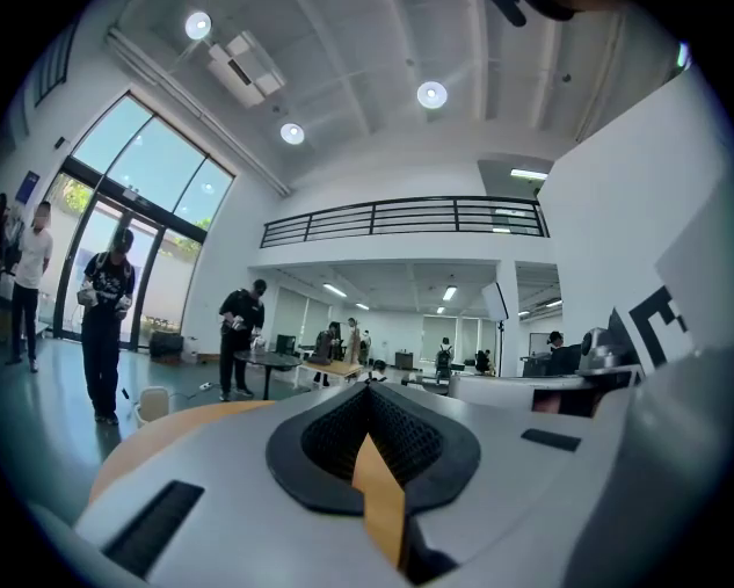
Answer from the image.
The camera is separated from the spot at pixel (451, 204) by 224.8 cm.
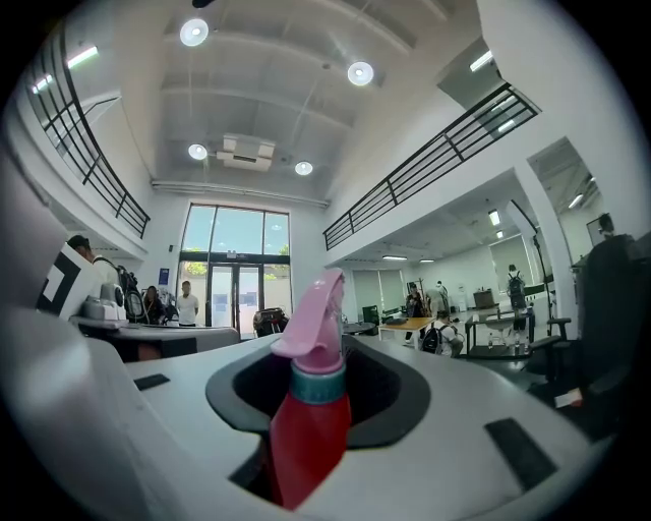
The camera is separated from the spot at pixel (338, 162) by 384.3 cm.
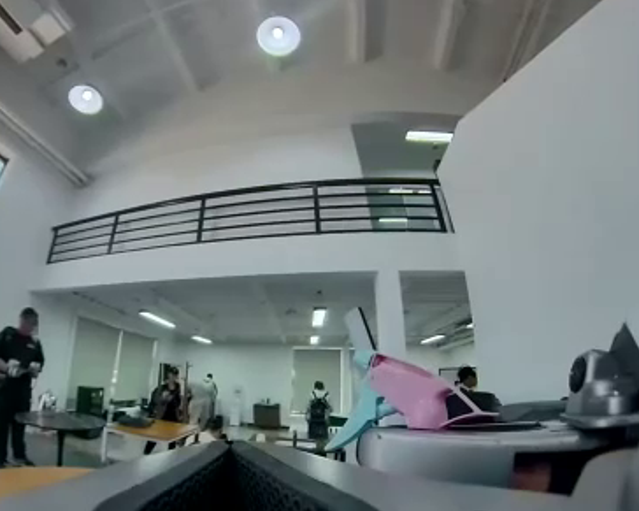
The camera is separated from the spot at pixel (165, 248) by 241.1 cm.
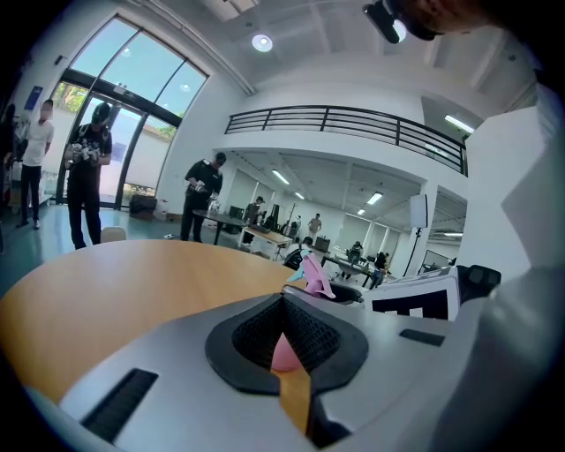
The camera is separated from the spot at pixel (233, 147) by 254.8 cm.
